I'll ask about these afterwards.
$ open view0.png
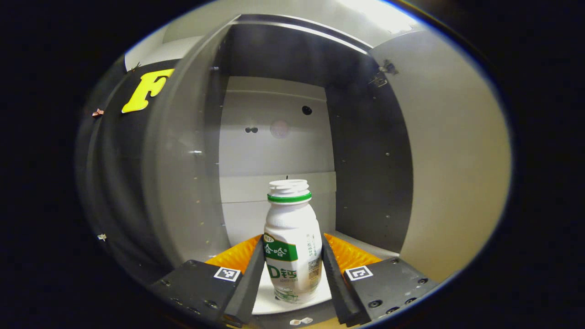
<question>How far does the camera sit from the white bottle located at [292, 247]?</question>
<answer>It's 10.7 centimetres away.</answer>
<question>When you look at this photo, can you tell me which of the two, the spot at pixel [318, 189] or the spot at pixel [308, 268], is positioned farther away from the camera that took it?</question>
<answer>The spot at pixel [318, 189] is deeper.</answer>
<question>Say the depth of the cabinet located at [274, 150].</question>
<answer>Looks like 31.0 centimetres.</answer>
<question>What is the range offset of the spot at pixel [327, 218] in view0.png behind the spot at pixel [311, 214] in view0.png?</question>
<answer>About 22.7 centimetres.</answer>
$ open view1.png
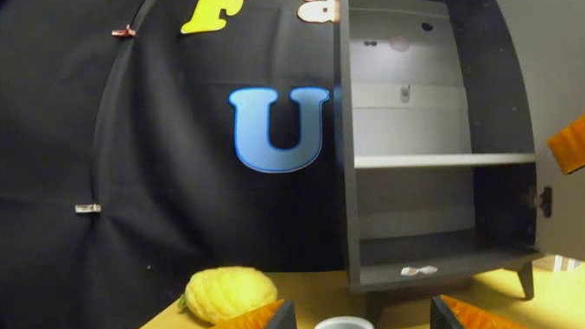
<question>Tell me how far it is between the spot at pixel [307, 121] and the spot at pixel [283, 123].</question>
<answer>Roughly 7.4 centimetres.</answer>
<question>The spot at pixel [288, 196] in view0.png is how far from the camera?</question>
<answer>Depth: 11.9 centimetres.</answer>
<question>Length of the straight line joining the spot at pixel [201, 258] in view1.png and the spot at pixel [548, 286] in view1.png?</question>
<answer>~98.4 centimetres</answer>
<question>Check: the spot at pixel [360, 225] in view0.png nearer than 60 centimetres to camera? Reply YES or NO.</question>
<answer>YES.</answer>
